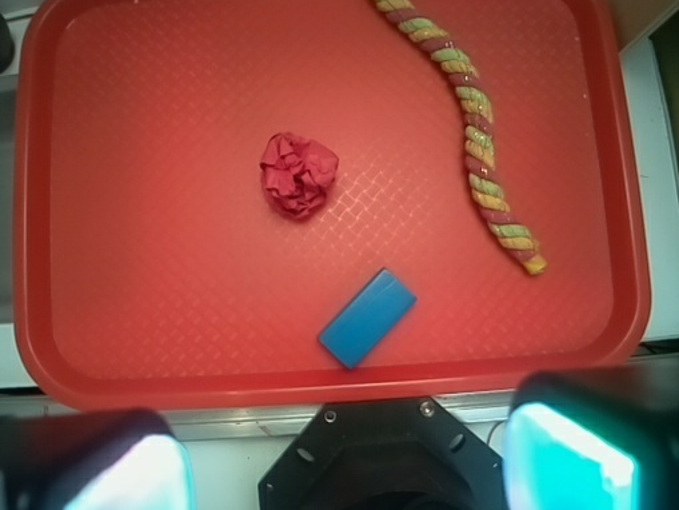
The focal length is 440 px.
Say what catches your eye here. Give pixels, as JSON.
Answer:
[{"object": "rope", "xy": [476, 110]}]

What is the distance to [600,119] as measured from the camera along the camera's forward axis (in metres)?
0.298

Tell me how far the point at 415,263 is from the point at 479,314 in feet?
0.177

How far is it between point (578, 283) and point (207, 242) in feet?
0.819

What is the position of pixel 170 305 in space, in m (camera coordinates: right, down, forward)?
(-0.111, 0.033, 0.288)

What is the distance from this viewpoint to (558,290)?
287 millimetres

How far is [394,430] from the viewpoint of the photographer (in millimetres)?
261

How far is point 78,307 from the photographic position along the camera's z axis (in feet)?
0.948

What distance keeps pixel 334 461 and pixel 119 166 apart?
238 mm

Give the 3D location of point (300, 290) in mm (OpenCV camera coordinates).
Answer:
(-25, 23, 288)

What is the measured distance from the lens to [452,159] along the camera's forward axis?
29.8 centimetres

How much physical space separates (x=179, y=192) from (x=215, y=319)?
0.289ft

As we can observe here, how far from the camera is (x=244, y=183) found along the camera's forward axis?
0.297 metres

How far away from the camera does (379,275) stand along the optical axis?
279 mm

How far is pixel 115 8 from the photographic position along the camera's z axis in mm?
314
